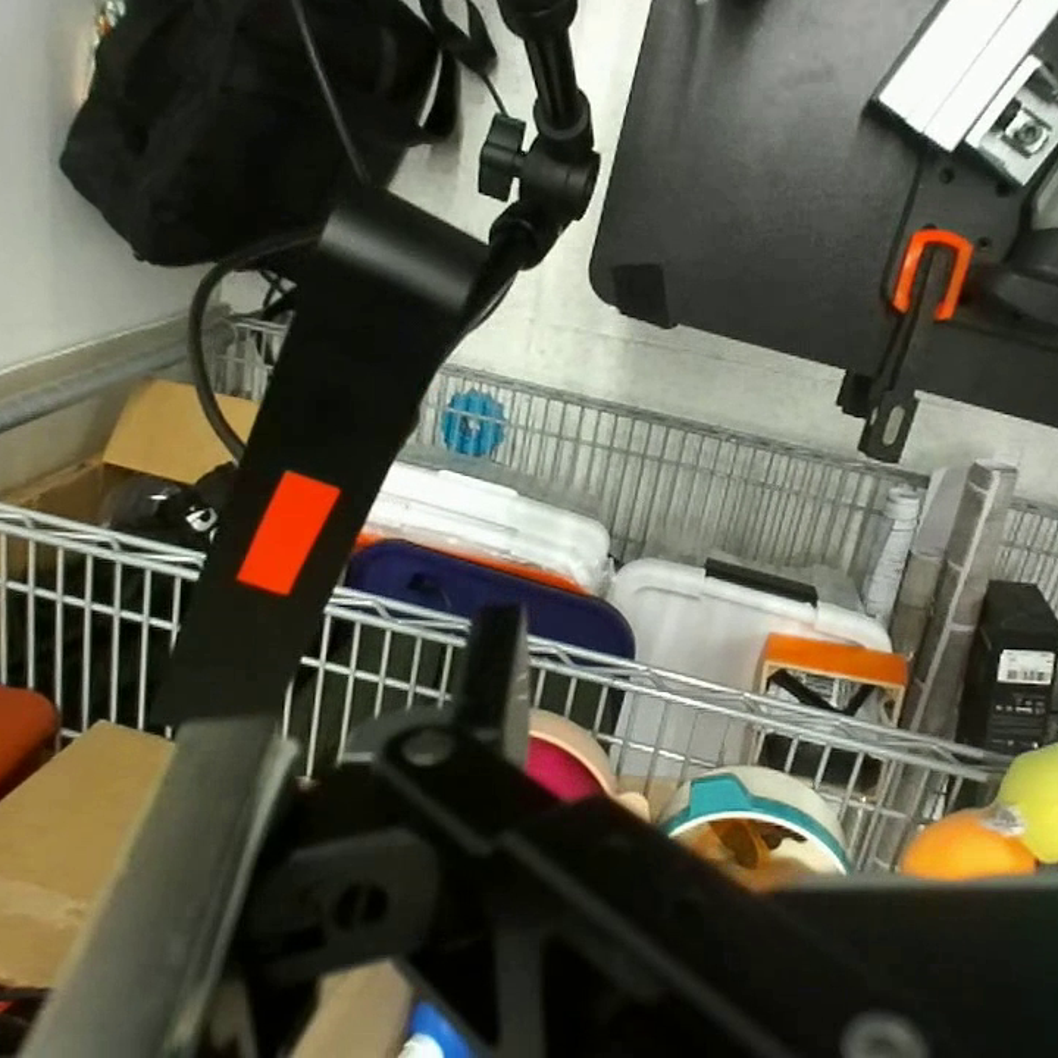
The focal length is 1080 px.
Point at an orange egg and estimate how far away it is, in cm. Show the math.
Position in the image: (963, 850)
Endpoints: (907, 850), (1016, 840)
Apparent size = sqrt((1016 - 907)**2 + (850 - 840)**2) = 109 px
True size ~ 6.2 cm
Depth = focal length * true size / apparent size = 1080 * 6.2 / 109 = 61.4 cm
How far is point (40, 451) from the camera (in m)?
1.032
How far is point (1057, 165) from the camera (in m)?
0.470
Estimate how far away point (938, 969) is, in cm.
8.6
